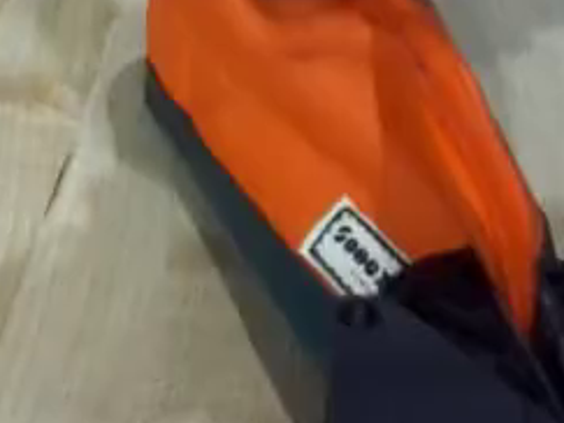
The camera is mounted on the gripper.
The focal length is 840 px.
Need depth of pixel (430, 56) from the camera. Answer in cm. Answer in JSON.
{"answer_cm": 20.7}

The fabric at (323, 115) — depth in cm? Answer in JSON.
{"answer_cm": 21.6}

Of pixel (59, 393) and pixel (244, 133), is the latter farther from the camera? Answer in JSON.
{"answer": false}

What's the camera depth reading for pixel (560, 184) in cm? Answer in JSON.
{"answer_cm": 35.5}

Please tell me the depth of pixel (35, 161) as seen from the camera. Answer in cm. Answer in JSON.
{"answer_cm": 32.0}

I'd like the distance from the camera to pixel (405, 175). Answer in cm. Answer in JSON.
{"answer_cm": 20.7}

Camera distance of pixel (370, 56) in cm? Answer in JSON.
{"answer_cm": 21.4}

